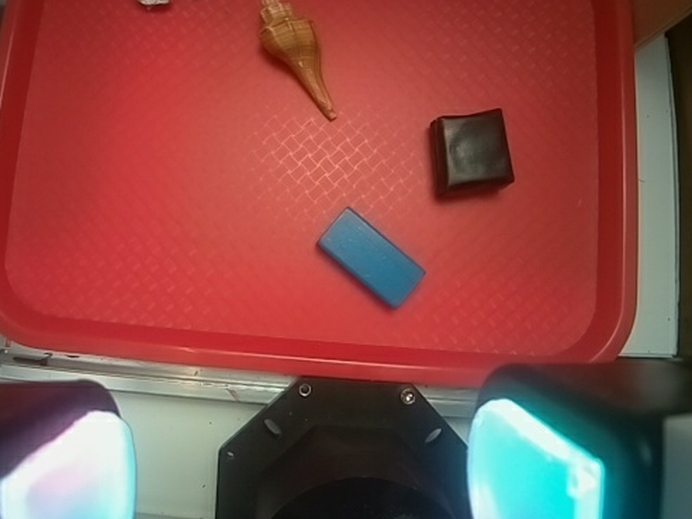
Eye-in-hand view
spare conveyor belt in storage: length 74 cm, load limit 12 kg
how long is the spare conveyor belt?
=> The spare conveyor belt is 74 cm long.
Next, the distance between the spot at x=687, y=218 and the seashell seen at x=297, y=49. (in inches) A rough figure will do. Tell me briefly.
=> Roughly 11 inches in a straight line.
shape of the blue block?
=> Rectangular
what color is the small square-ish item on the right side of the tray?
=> Very dark, nearly black
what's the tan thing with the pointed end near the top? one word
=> Seashell
